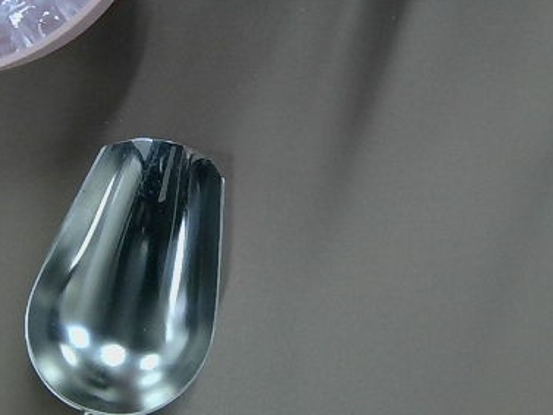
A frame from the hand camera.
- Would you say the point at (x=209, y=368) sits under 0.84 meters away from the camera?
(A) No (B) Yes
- (B) Yes
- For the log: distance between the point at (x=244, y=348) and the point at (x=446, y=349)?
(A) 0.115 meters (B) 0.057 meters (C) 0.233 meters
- (A) 0.115 meters
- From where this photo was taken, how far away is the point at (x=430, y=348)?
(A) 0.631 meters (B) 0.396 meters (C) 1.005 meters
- (B) 0.396 meters
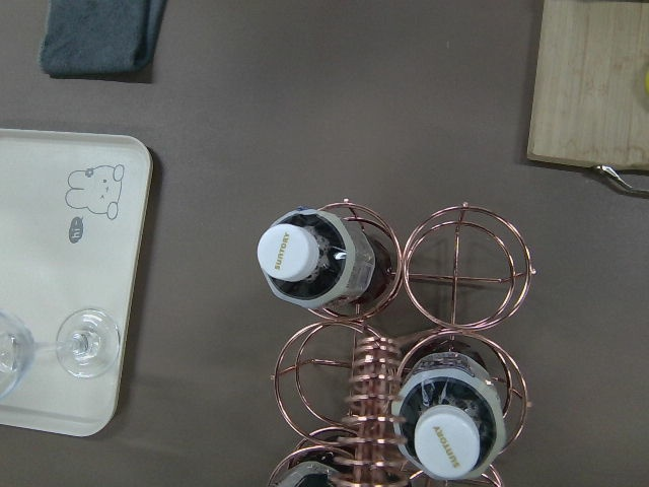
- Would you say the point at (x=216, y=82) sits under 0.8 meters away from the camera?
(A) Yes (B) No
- (A) Yes
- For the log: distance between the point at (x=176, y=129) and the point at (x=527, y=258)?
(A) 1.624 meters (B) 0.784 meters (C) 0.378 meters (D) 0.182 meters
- (C) 0.378 meters
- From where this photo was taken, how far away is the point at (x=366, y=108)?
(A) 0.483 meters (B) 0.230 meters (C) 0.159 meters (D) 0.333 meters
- (A) 0.483 meters
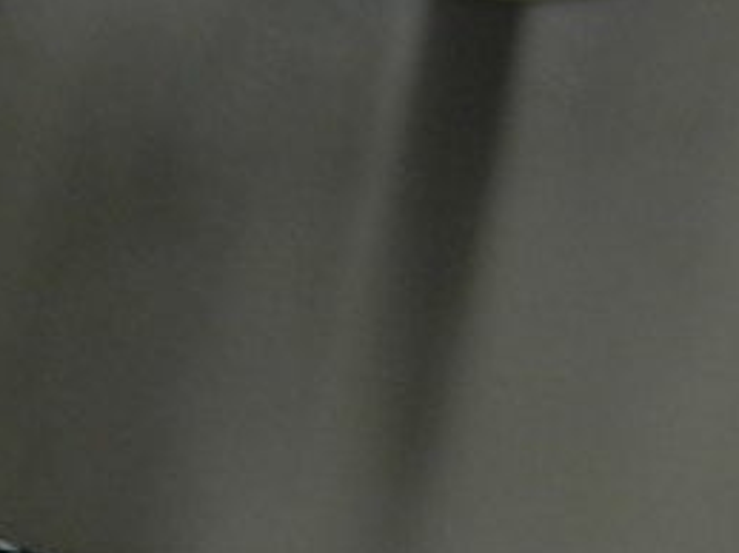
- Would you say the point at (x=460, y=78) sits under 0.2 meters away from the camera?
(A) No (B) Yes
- (A) No
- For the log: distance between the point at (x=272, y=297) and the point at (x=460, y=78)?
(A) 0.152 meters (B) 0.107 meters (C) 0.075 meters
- (C) 0.075 meters
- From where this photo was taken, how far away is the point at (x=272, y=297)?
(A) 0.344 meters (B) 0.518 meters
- (A) 0.344 meters
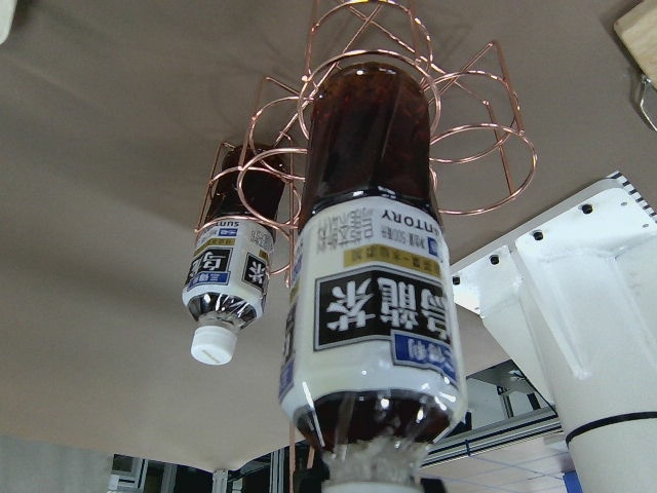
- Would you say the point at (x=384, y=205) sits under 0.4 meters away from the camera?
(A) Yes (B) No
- (A) Yes
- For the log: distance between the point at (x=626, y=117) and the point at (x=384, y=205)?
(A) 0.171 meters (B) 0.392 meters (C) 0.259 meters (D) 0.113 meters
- (B) 0.392 meters
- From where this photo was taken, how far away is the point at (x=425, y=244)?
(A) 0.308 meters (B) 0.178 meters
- (B) 0.178 meters
